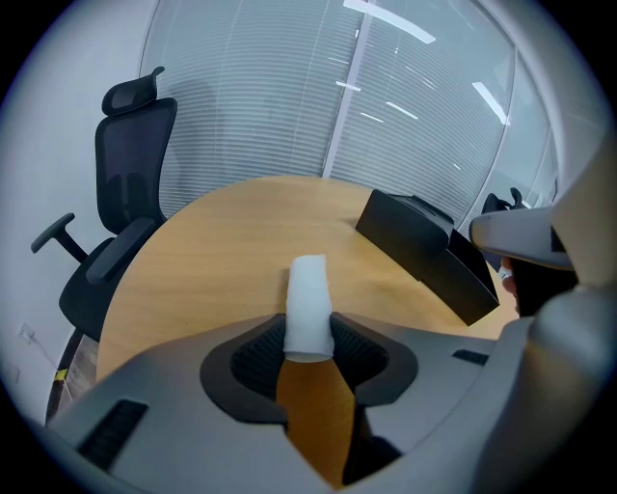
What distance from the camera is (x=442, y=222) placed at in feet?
0.79

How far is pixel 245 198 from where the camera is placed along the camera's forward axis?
0.882 feet

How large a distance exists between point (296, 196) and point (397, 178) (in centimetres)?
61.0

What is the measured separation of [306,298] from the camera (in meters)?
0.10

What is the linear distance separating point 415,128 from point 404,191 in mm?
323

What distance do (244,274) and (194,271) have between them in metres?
0.05

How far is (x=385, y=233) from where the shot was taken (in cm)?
21.2

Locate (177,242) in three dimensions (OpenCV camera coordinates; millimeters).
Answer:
(-160, -3, 142)

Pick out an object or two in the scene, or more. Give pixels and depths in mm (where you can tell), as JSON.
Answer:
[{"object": "black box", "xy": [424, 256], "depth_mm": 170}, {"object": "small white roll", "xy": [309, 299], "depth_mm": 100}, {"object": "black office chair", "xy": [126, 192]}]

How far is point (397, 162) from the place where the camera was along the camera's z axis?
1.921 feet

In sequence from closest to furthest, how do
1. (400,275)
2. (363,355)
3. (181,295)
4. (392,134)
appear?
(363,355), (181,295), (400,275), (392,134)

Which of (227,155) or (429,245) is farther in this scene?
(227,155)

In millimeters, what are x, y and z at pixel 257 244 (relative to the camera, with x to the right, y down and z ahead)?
(-63, -1, 174)

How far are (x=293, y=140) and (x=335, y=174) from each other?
24.1 centimetres

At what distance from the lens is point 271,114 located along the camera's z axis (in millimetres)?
468

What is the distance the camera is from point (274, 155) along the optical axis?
0.58 m

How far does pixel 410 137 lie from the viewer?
50.5cm

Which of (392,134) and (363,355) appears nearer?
(363,355)
